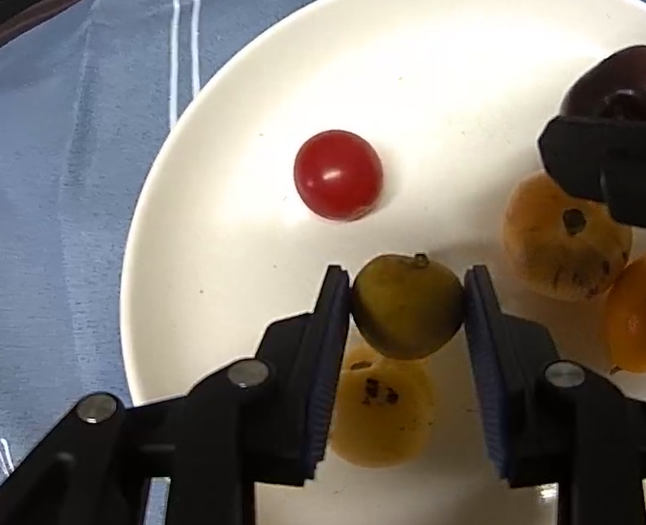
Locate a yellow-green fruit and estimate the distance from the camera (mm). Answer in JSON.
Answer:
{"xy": [406, 305], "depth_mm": 115}

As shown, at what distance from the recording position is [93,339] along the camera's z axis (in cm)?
20.2

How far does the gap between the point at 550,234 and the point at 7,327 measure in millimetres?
240

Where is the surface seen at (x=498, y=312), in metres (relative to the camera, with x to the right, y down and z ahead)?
(0.036, 0.011, 0.100)

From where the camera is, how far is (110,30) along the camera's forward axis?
0.840ft

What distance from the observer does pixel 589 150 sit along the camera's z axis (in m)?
0.086

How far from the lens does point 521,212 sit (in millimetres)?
148

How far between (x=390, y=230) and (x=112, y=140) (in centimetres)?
14.4

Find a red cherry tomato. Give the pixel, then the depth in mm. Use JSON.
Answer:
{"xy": [339, 175], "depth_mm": 168}

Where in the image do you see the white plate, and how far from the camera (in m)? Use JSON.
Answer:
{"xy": [454, 31], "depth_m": 0.188}

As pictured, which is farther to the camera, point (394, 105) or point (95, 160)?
point (95, 160)

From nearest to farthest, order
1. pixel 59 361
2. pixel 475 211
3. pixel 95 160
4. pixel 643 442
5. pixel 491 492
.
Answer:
pixel 643 442 → pixel 491 492 → pixel 475 211 → pixel 59 361 → pixel 95 160

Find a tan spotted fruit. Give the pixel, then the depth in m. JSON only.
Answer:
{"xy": [561, 241], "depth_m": 0.142}

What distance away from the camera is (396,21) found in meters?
0.189

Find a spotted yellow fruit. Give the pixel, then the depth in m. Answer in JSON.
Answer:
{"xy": [381, 414], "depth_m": 0.133}

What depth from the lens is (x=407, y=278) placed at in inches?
4.60

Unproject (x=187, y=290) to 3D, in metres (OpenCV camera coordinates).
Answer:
(-0.049, 0.012, 0.181)

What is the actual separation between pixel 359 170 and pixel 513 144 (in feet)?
0.210

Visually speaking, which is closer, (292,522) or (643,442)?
(643,442)

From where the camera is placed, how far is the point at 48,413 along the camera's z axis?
19.8cm

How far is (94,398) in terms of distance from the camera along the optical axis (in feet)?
0.261

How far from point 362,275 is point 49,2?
31.0 centimetres
